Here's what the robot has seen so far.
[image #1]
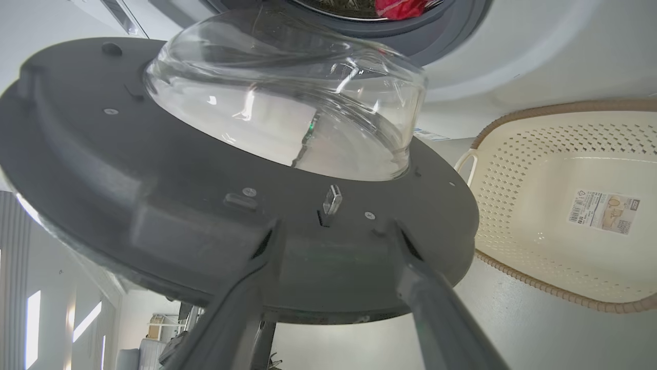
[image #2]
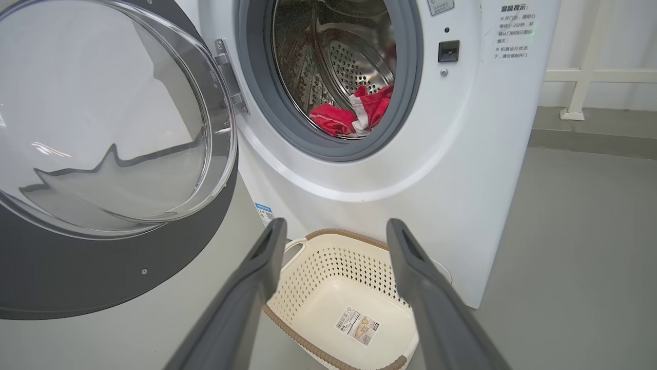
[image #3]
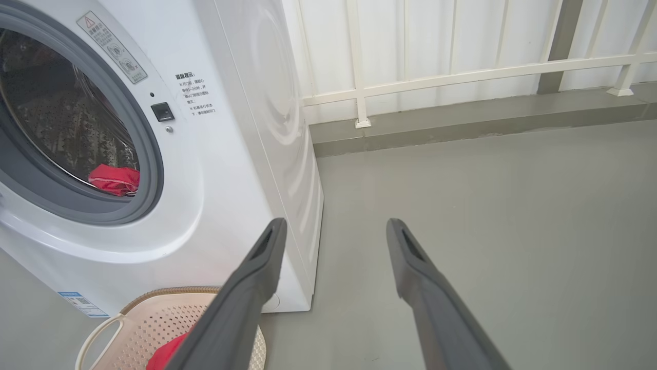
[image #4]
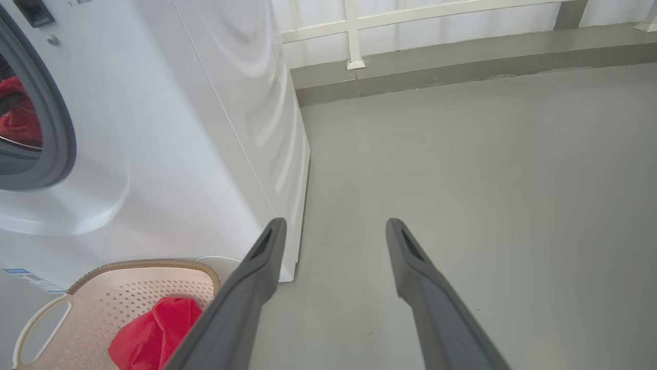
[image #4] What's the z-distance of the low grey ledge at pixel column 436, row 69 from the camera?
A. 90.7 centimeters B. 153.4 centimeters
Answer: A
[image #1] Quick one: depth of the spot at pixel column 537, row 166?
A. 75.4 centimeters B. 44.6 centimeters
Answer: B
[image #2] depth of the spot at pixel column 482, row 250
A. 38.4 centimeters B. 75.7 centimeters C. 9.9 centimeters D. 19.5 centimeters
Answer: A
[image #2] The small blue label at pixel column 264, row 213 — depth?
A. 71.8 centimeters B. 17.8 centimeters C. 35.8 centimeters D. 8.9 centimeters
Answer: A
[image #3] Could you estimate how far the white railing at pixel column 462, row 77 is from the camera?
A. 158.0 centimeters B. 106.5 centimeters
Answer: B
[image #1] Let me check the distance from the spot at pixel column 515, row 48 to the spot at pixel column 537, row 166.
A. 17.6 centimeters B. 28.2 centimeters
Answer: B
